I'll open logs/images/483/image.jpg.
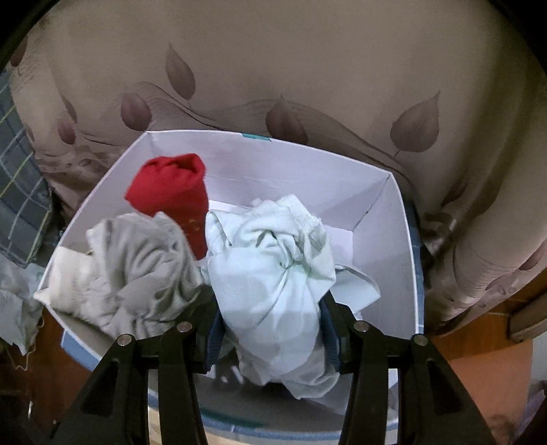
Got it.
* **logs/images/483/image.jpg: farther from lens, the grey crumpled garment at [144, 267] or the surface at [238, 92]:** the surface at [238, 92]
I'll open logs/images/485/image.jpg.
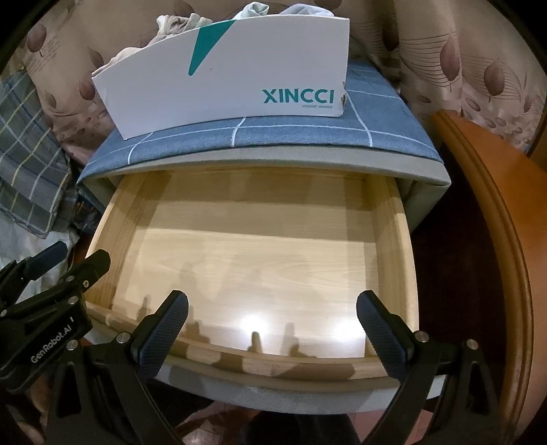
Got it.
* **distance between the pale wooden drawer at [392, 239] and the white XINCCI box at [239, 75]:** 24 centimeters
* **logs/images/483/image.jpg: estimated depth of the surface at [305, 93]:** 19 centimeters
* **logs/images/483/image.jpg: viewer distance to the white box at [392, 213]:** 18 centimeters
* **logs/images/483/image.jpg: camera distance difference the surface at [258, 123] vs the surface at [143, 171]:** 11 centimeters
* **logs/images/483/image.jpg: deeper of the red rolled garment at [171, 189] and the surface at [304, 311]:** the red rolled garment at [171, 189]
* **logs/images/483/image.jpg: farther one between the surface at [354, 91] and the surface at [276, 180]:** the surface at [276, 180]
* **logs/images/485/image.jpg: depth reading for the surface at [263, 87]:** 18 centimeters
